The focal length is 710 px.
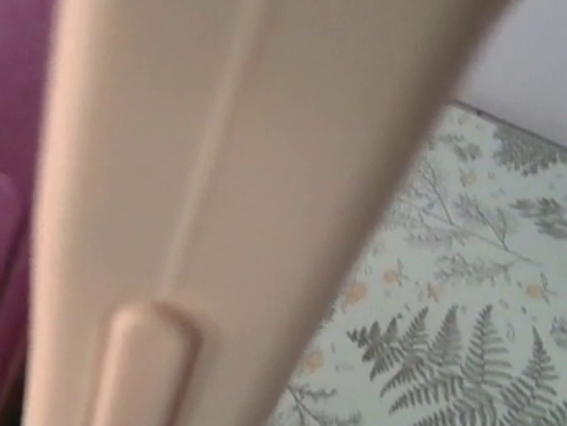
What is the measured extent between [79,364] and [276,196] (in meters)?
0.018

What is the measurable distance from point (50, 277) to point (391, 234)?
1.650 ft

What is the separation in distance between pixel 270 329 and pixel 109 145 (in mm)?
17

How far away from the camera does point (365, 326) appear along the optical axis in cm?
49.6

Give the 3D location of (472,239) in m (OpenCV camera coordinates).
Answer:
(0.122, 0.017, 0.513)

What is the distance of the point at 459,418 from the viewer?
1.429 ft

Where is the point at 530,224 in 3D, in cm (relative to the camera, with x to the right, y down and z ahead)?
(15.6, 0.7, 50.7)

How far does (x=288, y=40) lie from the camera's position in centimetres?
3.9

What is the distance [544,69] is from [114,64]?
50.6 cm

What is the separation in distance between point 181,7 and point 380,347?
0.458 m

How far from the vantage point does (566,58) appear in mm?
480

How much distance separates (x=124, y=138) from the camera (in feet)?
0.134

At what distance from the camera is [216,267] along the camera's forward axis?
0.149 ft

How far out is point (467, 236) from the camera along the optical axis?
517 mm

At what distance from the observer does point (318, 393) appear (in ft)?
1.553

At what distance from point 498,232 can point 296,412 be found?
0.180m

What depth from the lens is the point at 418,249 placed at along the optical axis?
1.720 ft

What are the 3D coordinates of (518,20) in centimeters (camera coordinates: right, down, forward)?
(14.5, -12.3, 48.8)
